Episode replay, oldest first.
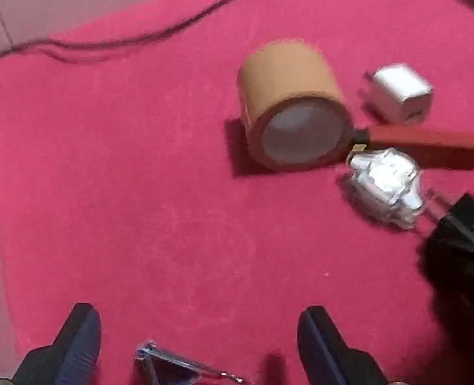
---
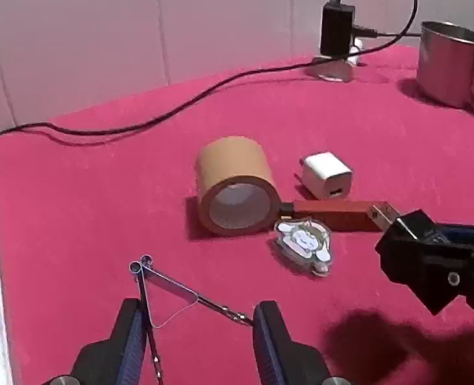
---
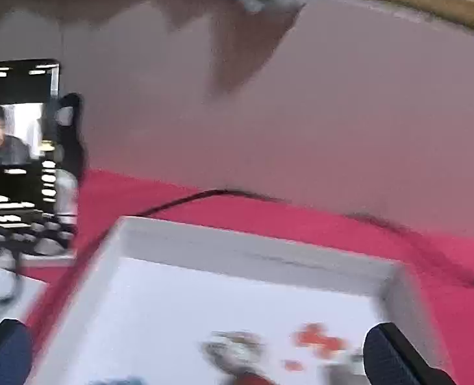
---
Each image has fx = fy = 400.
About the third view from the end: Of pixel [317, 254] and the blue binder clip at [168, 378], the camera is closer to the blue binder clip at [168, 378].
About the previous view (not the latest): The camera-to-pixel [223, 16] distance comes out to 484 mm.
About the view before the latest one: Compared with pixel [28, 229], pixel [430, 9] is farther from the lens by 410 mm.
